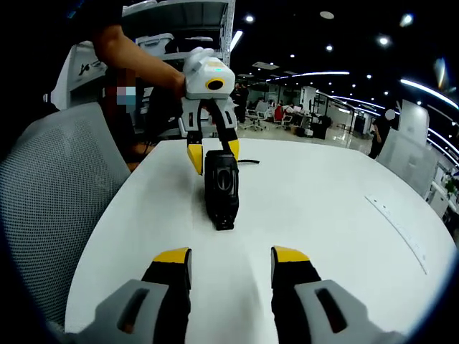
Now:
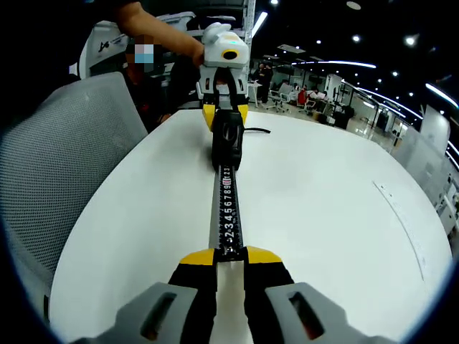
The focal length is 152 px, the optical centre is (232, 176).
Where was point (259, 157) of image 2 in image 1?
[253, 191]
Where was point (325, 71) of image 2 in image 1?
[299, 84]
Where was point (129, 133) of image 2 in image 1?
[111, 172]
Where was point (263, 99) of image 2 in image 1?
[240, 119]
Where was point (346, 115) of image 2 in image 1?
[323, 125]
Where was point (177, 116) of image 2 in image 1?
[159, 149]
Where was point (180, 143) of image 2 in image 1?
[167, 182]
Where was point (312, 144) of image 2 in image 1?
[301, 167]
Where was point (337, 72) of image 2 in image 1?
[311, 84]
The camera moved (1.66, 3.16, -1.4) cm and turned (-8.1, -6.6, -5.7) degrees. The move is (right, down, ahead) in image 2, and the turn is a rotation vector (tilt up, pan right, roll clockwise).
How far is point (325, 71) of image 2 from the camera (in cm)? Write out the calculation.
In image 1: (299, 84)
Lens distortion: too large to triangulate
Depth by eye: about 373.6 cm
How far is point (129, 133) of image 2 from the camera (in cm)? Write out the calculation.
In image 1: (111, 172)
Lens distortion: too large to triangulate
Depth by eye: about 30.0 cm
